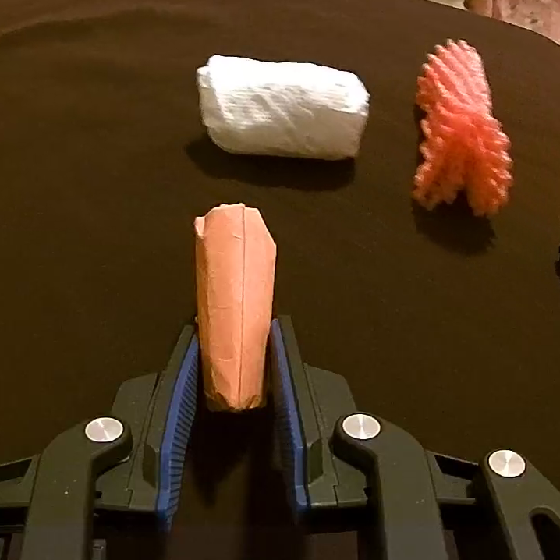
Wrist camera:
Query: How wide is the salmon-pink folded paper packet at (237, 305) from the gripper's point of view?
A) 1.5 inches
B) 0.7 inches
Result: B) 0.7 inches
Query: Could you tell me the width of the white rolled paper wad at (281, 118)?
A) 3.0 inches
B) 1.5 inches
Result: B) 1.5 inches
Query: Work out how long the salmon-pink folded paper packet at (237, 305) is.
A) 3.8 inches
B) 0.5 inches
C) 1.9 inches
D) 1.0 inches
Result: C) 1.9 inches
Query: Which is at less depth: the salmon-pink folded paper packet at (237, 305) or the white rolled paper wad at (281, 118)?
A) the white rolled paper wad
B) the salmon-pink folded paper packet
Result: B) the salmon-pink folded paper packet
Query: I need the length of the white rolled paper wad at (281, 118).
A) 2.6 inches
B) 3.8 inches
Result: A) 2.6 inches
